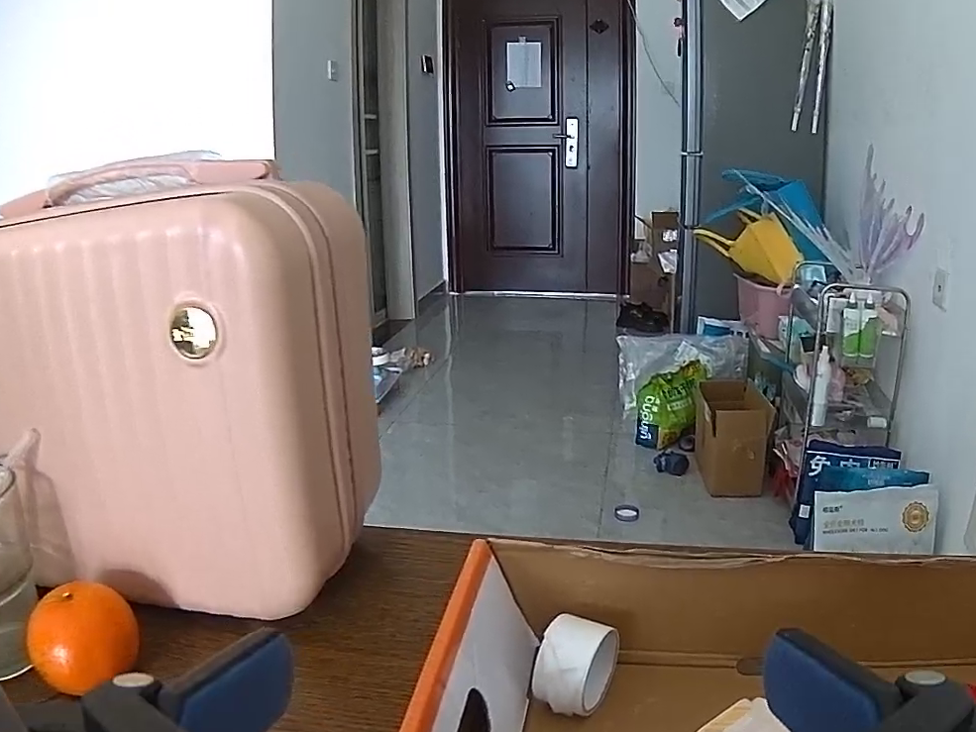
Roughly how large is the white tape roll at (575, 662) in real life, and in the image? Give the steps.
Actual size ≈ 4.5 cm
Edges: (558, 712), (589, 621)
Size in the image = √((589 − 558)² + (712 − 621)²) = 96 px
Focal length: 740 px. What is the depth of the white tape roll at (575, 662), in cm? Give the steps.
Depth = focal length × actual size / size in the image = 740 × 4.5 / 96 = 34.7 cm
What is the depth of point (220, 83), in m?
2.267
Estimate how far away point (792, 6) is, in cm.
231.8
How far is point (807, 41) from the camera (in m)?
2.368
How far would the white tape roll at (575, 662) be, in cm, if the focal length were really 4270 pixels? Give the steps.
Depth = focal length × actual size / size in the image = 4270 × 4.5 / 96 = 200.2 cm
